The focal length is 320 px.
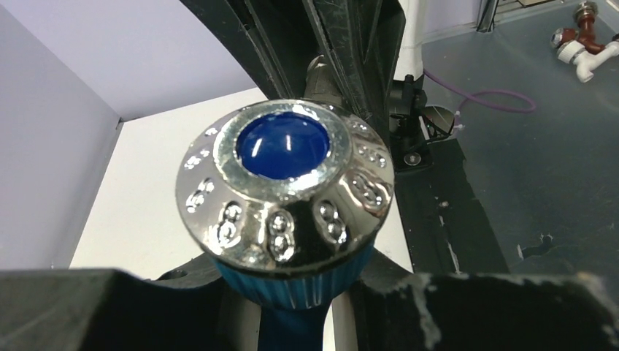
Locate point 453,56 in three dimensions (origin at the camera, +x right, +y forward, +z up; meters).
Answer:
(0.320, 0.718, 0.279)

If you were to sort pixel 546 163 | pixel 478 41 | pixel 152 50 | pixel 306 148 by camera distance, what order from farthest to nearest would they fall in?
pixel 152 50 > pixel 478 41 > pixel 546 163 > pixel 306 148

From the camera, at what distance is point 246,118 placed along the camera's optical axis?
0.067 m

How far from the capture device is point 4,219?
1.965 ft

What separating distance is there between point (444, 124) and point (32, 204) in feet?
2.813

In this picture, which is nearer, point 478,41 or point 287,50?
point 287,50

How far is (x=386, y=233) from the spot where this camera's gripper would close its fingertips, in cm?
41.7

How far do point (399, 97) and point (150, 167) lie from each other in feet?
1.973

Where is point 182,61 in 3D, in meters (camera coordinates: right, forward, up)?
(-0.337, 0.810, 0.301)

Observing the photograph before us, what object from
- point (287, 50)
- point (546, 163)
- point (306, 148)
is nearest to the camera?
point (306, 148)

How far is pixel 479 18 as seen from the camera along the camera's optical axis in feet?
2.371

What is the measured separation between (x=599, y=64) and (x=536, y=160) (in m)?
0.245

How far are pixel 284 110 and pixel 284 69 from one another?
87mm

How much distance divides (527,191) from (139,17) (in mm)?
866

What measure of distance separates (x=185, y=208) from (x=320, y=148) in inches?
1.13

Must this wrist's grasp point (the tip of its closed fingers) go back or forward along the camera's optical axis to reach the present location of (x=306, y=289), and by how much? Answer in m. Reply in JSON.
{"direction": "back", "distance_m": 0.091}

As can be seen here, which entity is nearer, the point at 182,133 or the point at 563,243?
the point at 563,243

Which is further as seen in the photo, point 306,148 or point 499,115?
point 499,115

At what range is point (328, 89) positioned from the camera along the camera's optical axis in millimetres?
142

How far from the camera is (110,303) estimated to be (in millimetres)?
32

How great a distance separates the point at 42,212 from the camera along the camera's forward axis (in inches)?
26.29

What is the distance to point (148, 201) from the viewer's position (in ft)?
2.319

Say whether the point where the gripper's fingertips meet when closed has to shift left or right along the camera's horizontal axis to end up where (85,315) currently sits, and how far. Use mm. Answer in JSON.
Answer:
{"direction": "left", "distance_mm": 18}

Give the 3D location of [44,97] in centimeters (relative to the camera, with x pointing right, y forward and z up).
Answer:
(-61.8, 72.0, 18.7)

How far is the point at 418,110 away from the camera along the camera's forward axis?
0.549m

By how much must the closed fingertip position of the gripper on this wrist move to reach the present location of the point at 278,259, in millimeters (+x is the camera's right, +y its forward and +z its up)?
(-1, -96, 3)

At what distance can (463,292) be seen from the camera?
3.2 centimetres
